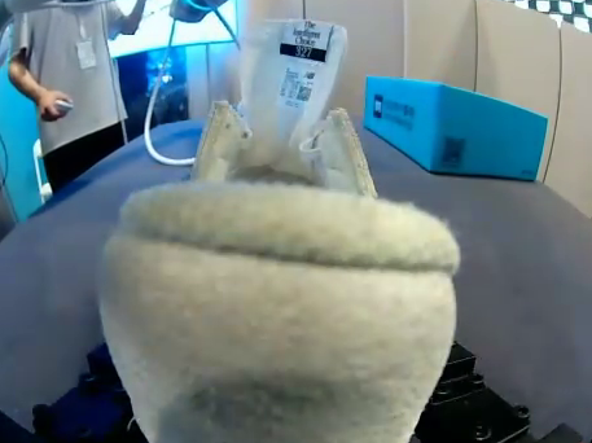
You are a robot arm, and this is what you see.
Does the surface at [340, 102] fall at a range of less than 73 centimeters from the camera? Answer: No
